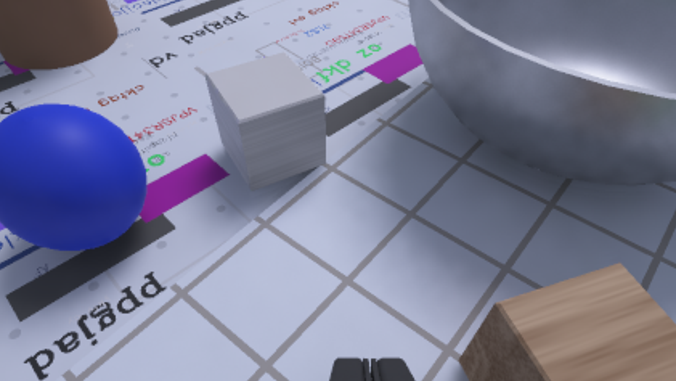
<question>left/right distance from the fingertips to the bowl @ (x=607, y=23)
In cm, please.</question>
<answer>right: 14.7</answer>
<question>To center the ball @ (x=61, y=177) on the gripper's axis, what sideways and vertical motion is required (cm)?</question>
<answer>left: 10.4, up: 6.3</answer>
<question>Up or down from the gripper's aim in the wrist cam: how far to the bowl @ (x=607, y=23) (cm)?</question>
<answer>up: 14.9</answer>
